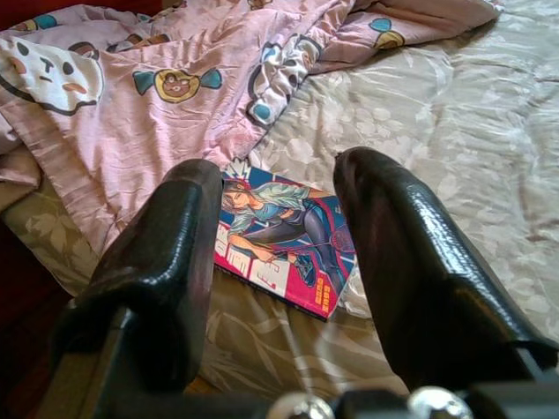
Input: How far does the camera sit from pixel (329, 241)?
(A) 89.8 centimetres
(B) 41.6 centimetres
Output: B
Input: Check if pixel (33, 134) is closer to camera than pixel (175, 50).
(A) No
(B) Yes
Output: B
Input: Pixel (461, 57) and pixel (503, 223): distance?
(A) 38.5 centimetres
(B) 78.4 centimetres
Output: A
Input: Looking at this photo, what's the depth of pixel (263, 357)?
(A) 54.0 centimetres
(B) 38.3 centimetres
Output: B
